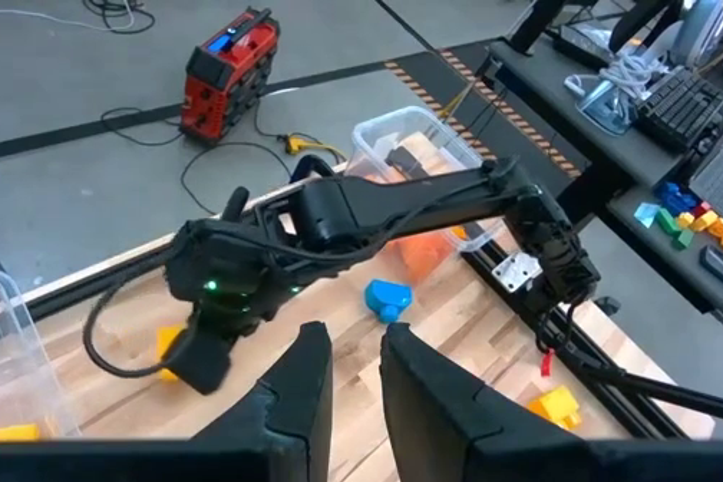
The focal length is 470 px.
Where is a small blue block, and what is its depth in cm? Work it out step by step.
Location: (389, 296)
Edge pixels: (366, 301), (412, 301)
Apparent size = 412 - 366 = 46 px
Actual size: about 6.9 cm
Depth = focal length * actual size / apparent size = 470 * 6.9 / 46 = 70.5 cm
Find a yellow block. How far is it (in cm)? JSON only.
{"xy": [705, 221], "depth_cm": 108.2}
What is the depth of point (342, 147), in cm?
223.6
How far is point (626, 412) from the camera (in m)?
0.735
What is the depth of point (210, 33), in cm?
240.9
